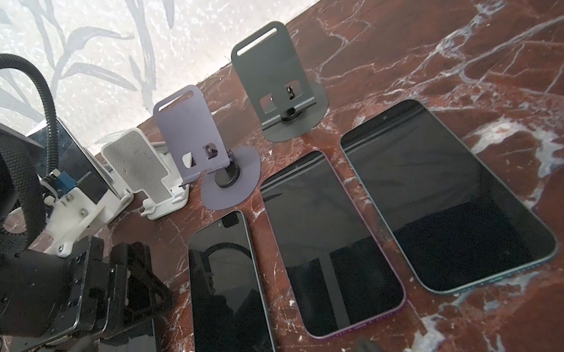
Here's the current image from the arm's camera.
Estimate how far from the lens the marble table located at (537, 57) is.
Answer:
about 27.2 cm
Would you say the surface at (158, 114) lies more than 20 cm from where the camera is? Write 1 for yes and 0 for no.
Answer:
1
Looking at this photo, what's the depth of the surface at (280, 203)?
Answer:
about 28.3 cm
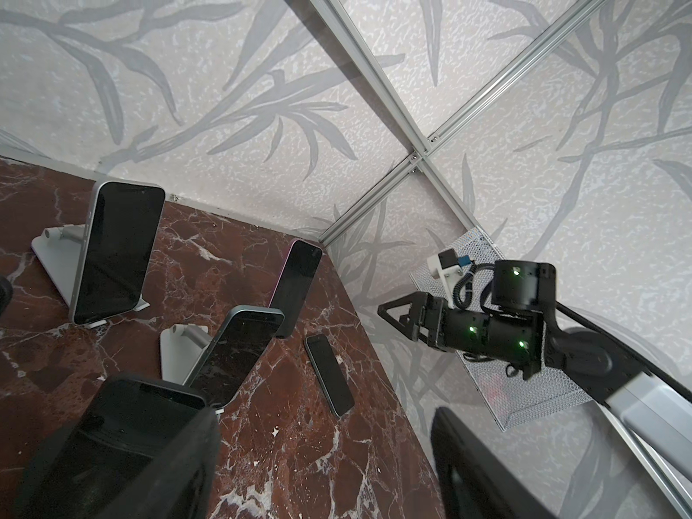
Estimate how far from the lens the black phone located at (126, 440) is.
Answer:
about 19.4 cm
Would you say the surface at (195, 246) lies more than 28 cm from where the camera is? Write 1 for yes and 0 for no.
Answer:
1
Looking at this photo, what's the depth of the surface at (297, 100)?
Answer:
about 52.6 cm
